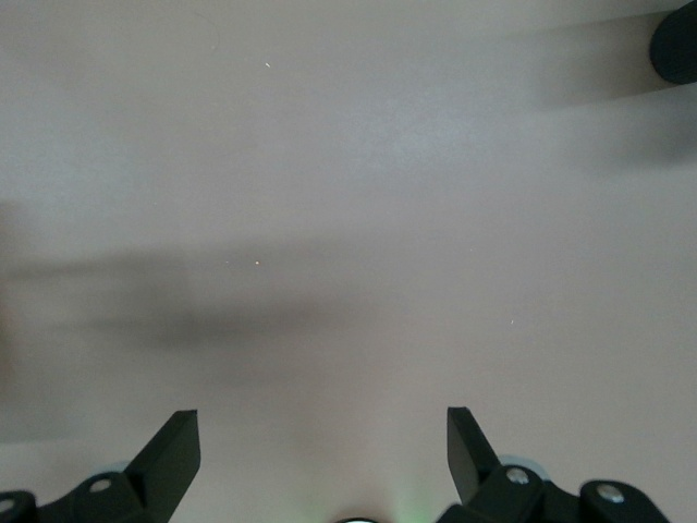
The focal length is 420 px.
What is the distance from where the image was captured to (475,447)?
0.400ft

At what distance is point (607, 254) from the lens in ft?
2.002

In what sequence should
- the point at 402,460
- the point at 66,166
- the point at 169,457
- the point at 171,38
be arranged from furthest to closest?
the point at 402,460 > the point at 66,166 > the point at 171,38 > the point at 169,457

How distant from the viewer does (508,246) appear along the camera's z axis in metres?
0.612

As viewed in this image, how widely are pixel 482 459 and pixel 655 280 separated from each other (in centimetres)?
64.9

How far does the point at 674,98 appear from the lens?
22.26 inches

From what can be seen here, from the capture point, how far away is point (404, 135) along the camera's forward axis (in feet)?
1.921

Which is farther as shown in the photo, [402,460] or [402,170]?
[402,460]

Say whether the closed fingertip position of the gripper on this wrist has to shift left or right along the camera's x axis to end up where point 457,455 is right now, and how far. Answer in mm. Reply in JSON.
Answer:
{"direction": "right", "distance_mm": 49}

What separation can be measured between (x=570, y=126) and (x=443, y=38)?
0.693 ft

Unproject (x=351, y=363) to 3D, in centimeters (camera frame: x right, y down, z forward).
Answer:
(0.0, 15.5, 65.5)

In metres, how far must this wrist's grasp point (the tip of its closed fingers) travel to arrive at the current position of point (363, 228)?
0.463

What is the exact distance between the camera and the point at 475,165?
59.1 cm

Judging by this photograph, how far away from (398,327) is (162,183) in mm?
406

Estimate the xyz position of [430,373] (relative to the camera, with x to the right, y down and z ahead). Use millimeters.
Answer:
(123, 171, 654)

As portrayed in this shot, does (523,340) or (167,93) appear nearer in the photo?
(167,93)

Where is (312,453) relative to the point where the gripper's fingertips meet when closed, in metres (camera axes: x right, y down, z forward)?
(-0.054, 0.253, 0.525)

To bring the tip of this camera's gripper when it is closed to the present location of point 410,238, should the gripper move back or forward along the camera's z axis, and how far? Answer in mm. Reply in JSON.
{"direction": "forward", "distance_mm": 450}

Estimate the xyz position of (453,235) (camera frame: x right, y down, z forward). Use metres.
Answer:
(0.148, -0.040, 0.611)

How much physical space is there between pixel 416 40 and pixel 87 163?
1.624 ft

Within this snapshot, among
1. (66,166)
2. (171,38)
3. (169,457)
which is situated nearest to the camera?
(169,457)

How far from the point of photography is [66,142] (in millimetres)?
598

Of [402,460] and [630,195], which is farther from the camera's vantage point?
[402,460]

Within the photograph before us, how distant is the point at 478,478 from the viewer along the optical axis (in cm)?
11.6

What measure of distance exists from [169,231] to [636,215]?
67.8 centimetres

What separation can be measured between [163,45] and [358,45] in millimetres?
266

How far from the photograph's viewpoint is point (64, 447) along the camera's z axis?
2.294 ft
